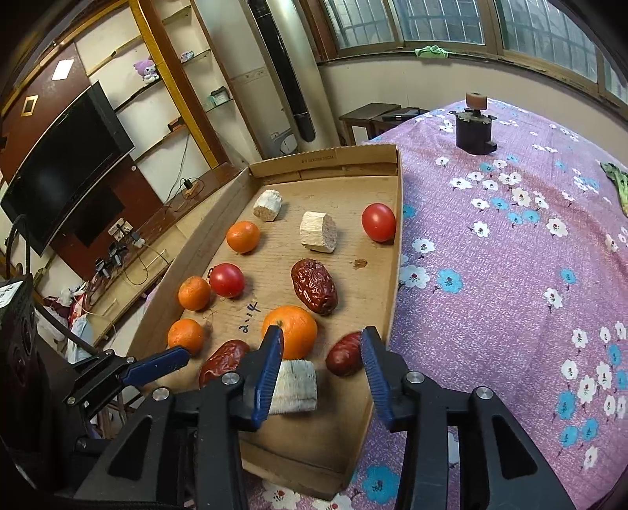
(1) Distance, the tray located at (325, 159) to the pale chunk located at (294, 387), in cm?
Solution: ~25.0 cm.
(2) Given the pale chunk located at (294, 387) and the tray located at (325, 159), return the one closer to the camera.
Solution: The pale chunk.
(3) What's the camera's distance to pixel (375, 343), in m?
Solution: ~0.101 m.
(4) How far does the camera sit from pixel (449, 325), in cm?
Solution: ~15.2 cm.
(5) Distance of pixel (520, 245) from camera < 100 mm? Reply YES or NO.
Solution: NO.
